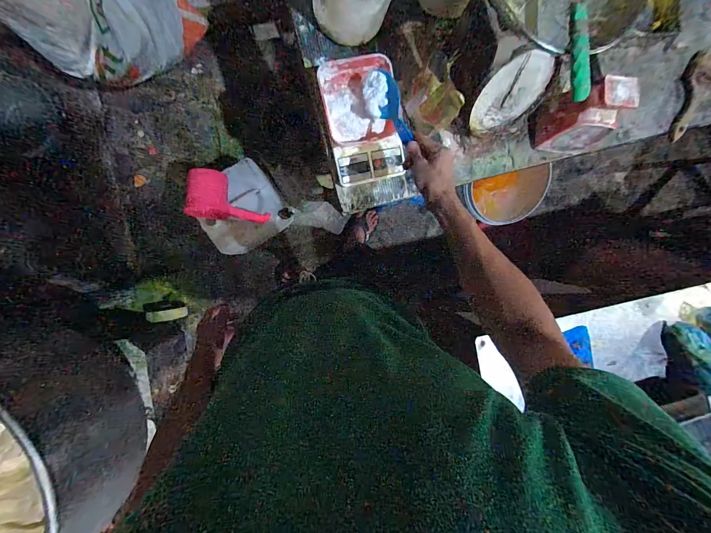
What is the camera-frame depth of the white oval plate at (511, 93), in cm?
62.9
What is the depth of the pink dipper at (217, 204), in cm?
105.8
